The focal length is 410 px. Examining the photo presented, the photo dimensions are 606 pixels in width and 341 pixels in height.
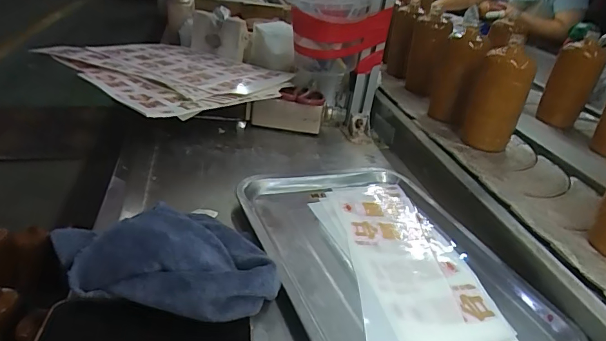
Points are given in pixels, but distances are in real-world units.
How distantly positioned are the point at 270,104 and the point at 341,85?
0.261 meters

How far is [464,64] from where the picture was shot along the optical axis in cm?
84.5

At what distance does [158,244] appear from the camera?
0.345 metres

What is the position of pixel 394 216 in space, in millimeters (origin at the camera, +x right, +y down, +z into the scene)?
(123, 61, 561)

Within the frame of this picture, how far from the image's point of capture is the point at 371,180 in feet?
2.043

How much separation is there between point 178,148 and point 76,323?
321 mm

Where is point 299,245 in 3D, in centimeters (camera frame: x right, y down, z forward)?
(-0.4, 8.4, 46.8)

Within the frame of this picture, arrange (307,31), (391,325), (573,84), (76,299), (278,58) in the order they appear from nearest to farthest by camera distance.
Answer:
(76,299), (391,325), (307,31), (278,58), (573,84)

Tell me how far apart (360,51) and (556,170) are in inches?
15.48

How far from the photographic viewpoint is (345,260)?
46.4cm

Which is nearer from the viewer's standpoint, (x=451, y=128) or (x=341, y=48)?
(x=341, y=48)

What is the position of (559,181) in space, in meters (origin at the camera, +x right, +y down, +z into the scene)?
(0.416, 0.018, 0.672)

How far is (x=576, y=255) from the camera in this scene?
0.486 meters

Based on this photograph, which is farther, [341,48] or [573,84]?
[573,84]

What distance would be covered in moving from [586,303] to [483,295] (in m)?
0.092

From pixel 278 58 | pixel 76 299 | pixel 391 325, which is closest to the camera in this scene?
pixel 76 299

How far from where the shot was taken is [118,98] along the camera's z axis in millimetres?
565

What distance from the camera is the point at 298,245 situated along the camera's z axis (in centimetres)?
46.7

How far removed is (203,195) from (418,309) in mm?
305

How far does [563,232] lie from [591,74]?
0.553 meters

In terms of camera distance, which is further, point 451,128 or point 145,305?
point 451,128

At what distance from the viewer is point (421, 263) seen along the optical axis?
1.563ft

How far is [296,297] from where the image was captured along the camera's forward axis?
37.9 centimetres
